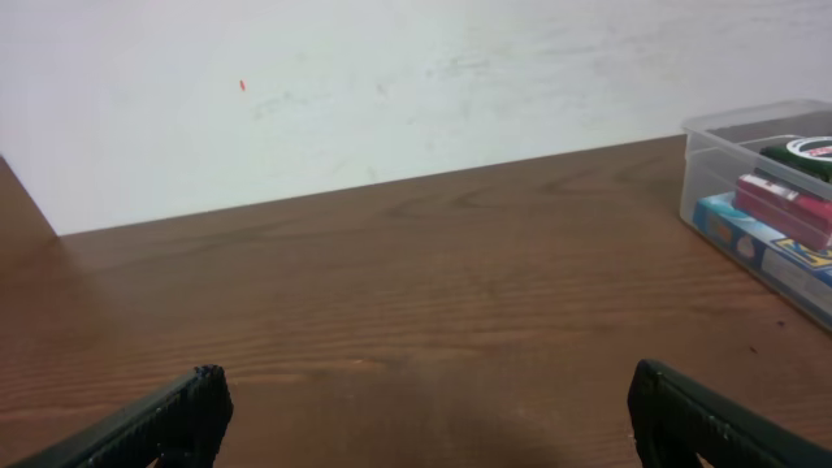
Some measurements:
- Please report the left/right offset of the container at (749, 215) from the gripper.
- Right by 28.6 centimetres
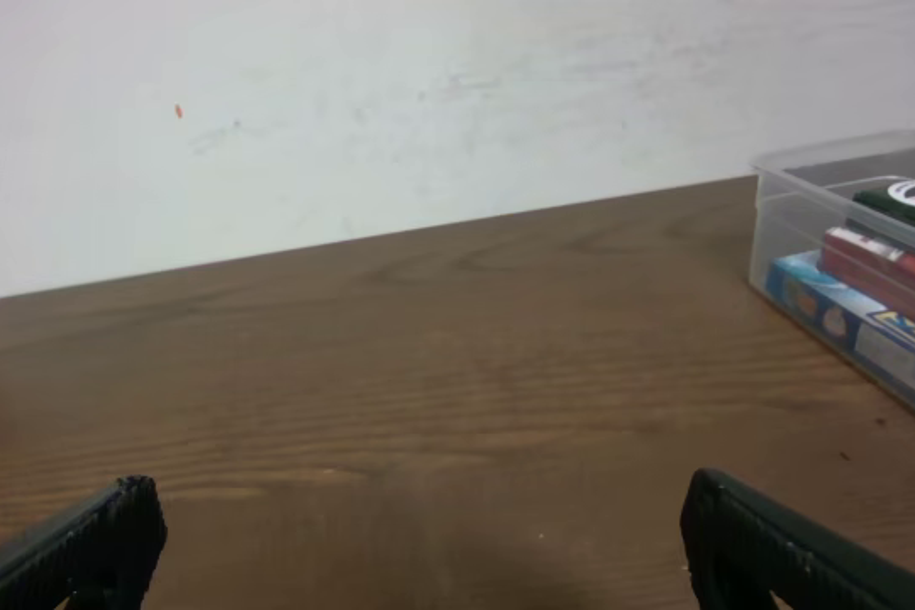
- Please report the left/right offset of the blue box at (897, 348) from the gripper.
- Right by 28.0 centimetres
